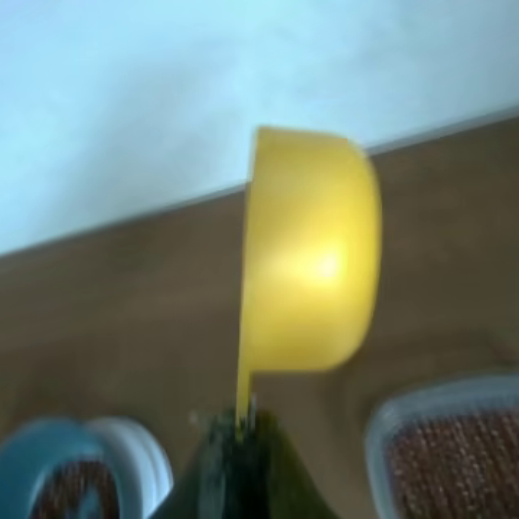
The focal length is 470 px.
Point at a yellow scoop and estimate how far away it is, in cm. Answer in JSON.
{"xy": [310, 257], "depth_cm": 9.9}
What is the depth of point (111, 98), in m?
0.440
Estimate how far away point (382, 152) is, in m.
0.541
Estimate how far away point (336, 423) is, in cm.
44.0
